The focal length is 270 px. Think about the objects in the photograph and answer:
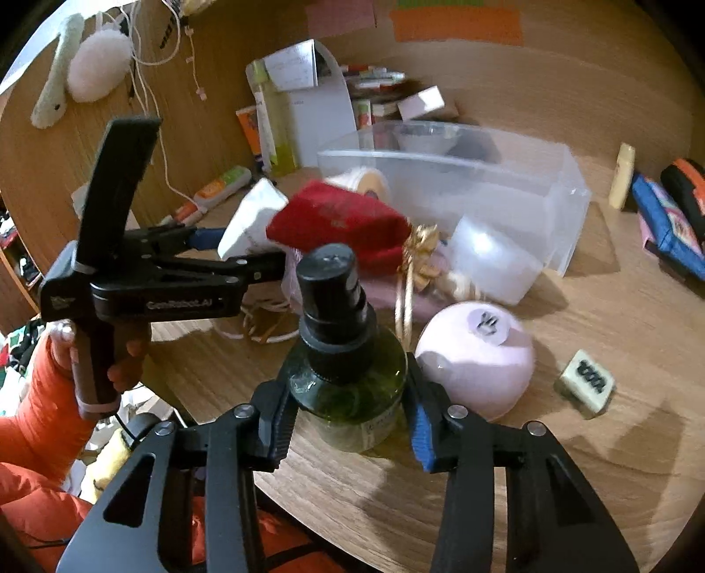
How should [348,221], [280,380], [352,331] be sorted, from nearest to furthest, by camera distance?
1. [352,331]
2. [280,380]
3. [348,221]

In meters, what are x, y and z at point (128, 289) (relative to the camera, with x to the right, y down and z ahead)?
(-0.100, -0.002, 0.095)

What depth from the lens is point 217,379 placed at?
0.536ft

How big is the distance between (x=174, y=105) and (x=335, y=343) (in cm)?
47.4

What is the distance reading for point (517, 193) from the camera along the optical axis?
0.164 metres

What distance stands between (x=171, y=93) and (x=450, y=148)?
44.0 cm

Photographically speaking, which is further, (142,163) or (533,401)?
(533,401)

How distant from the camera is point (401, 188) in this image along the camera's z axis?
0.751 ft

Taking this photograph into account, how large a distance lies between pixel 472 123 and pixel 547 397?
1.357ft

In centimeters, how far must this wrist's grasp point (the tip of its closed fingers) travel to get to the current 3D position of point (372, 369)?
4.5

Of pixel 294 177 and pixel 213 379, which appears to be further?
pixel 294 177

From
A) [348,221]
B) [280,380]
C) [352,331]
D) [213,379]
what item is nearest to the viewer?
[352,331]

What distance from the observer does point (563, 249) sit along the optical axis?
0.542ft

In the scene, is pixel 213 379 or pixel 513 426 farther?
pixel 213 379

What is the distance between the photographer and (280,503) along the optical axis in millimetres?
104

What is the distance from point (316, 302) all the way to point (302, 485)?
0.105 meters

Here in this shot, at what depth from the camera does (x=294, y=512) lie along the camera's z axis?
0.327 feet

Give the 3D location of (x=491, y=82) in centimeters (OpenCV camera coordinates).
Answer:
(21.8, -32.0, 27.6)

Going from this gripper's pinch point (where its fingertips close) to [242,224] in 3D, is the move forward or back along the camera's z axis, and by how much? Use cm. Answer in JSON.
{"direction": "forward", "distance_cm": 6.0}

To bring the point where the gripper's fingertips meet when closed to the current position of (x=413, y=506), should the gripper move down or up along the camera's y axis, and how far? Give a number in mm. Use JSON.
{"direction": "down", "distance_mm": 62}

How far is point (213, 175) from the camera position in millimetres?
411

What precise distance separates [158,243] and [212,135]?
0.337 metres

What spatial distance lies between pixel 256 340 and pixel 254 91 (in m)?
0.400

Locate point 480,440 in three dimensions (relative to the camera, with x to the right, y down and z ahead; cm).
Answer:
(3.6, 4.1, 6.1)

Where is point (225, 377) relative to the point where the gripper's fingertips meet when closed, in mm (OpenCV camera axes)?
(-83, 20, 35)

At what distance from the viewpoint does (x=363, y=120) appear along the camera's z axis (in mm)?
344

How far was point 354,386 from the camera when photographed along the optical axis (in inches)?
3.29
